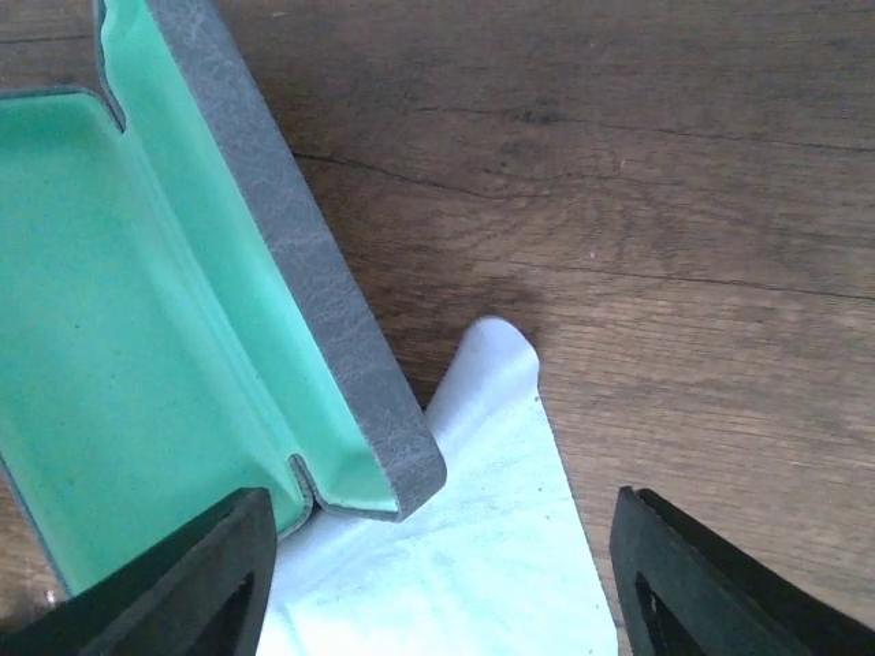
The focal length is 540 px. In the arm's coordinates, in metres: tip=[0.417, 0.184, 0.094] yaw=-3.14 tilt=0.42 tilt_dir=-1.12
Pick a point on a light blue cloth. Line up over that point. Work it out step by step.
Light blue cloth: at (465, 547)
Spot straight below the gripper: (486, 426)
Error right in the image: about -0.007 m
Error up in the image: about -0.044 m
Image right, in the arm's axes = (cos(yaw), sin(yaw)) = (cos(-3.14), sin(-3.14)) = (-1.000, -0.002)
Image up, in the arm's axes = (-sin(yaw), cos(yaw)) = (0.002, -1.000)
Move = error right * image right + error up * image up = -0.007 * (-1.000, -0.002) + (-0.044) * (0.002, -1.000) = (0.007, 0.044) m
Goal = tip + move = (0.417, 0.184) + (0.007, 0.044) = (0.424, 0.228) m
Distance to move = sqrt(0.007^2 + 0.044^2) = 0.045 m
Lined up before moving (within 0.02 m)? 0.045 >= 0.02, so no
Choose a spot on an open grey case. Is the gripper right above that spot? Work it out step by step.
Open grey case: at (342, 328)
Spot straight below the gripper: (486, 426)
Error right in the image: about -0.028 m
Error up in the image: about 0.032 m
Image right, in the arm's axes = (cos(yaw), sin(yaw)) = (cos(-3.14), sin(-3.14)) = (-1.000, -0.002)
Image up, in the arm's axes = (-sin(yaw), cos(yaw)) = (0.002, -1.000)
Move = error right * image right + error up * image up = -0.028 * (-1.000, -0.002) + 0.032 * (0.002, -1.000) = (0.028, -0.032) m
Goal = tip + move = (0.417, 0.184) + (0.028, -0.032) = (0.445, 0.152) m
Distance to move = sqrt(0.028^2 + (-0.032)^2) = 0.043 m
Lined up (within 0.02 m)? 0.043 >= 0.02, so no
